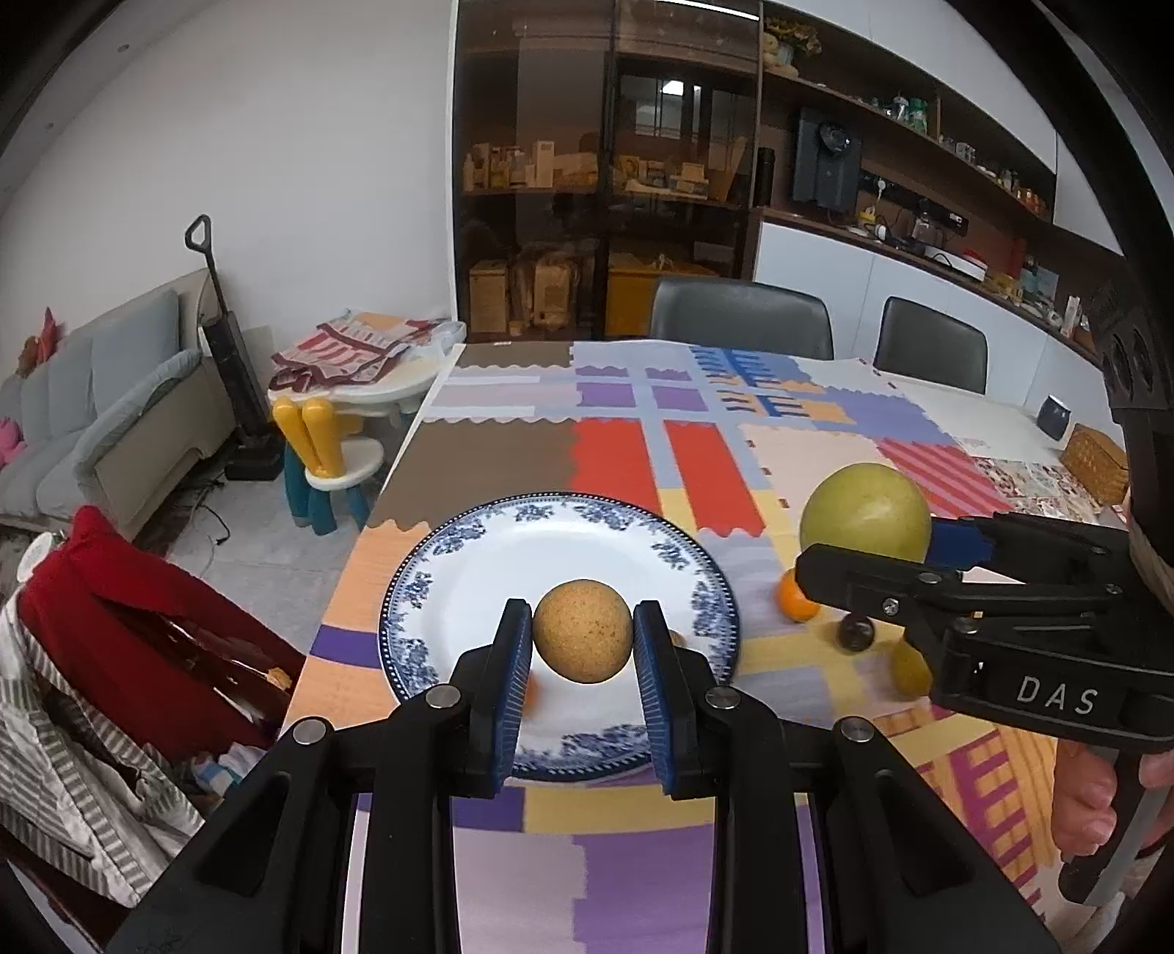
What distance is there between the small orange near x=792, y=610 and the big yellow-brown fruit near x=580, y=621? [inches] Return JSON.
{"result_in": 8.3}
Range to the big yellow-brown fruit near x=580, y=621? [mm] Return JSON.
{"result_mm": 108}
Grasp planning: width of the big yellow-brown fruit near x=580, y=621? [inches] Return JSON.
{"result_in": 1.0}
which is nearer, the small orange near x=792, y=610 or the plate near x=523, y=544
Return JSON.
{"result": "small orange"}
